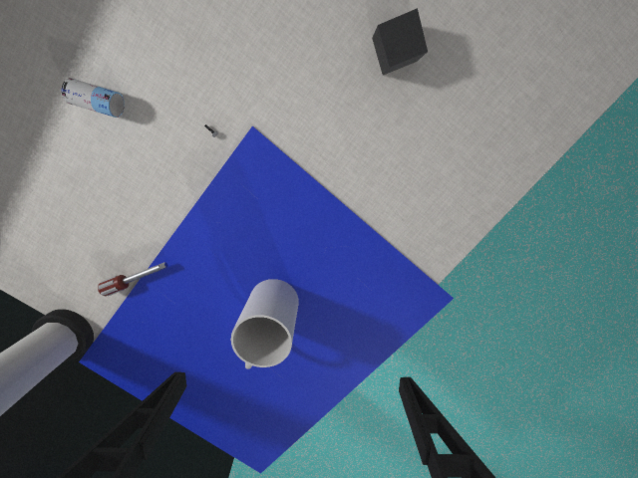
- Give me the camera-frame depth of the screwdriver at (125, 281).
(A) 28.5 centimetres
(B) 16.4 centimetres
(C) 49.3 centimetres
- C
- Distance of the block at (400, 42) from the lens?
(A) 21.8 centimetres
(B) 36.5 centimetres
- B
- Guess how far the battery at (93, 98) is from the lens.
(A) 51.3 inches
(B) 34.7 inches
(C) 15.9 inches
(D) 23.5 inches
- C
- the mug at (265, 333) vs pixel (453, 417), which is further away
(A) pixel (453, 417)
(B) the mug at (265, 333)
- A
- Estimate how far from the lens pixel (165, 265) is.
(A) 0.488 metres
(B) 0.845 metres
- A
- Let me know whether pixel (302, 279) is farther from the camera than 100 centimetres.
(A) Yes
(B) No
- B
